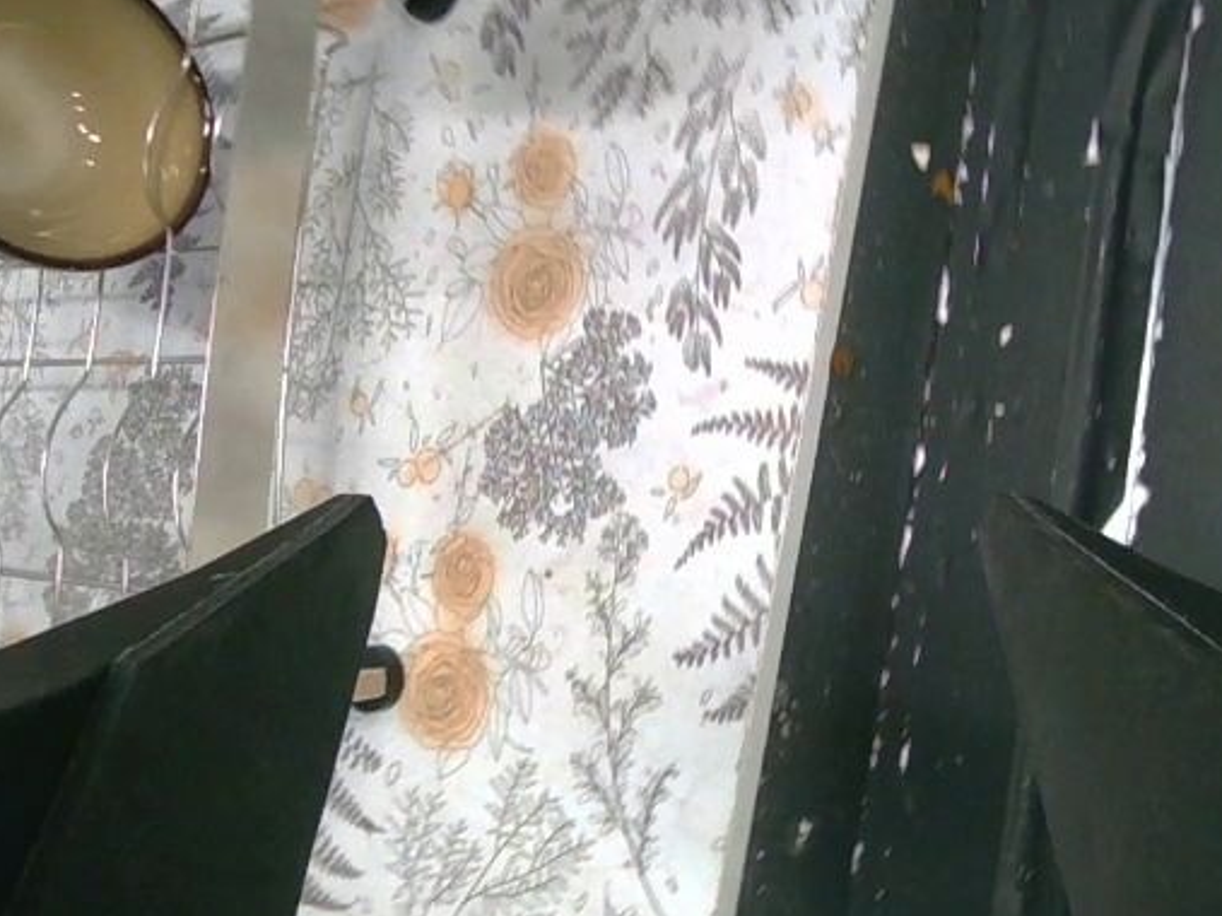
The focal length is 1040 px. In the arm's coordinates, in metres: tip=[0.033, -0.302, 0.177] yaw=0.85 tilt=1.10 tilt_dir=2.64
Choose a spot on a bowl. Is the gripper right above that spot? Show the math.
Bowl: pixel (34, 90)
Going straight down, the gripper lands at: (924, 536)
Error right in the image ≈ -0.292 m
Error up in the image ≈ 0.156 m
Image right, in the arm's axes = (cos(yaw), sin(yaw)) = (cos(0.85), sin(0.85)) = (0.660, 0.751)
Image up, in the arm's axes = (-sin(yaw), cos(yaw)) = (-0.751, 0.660)
Move = error right × image right + error up × image up = -0.292 × (0.660, 0.751) + 0.156 × (-0.751, 0.660) = (-0.310, -0.116) m
Goal = tip + move = (0.033, -0.302) + (-0.310, -0.116) = (-0.277, -0.418) m
Distance to move = √((-0.310)² + (-0.116)²) = 0.331 m
Lined up (within 0.02 m)? 0.331 ≥ 0.02, so no
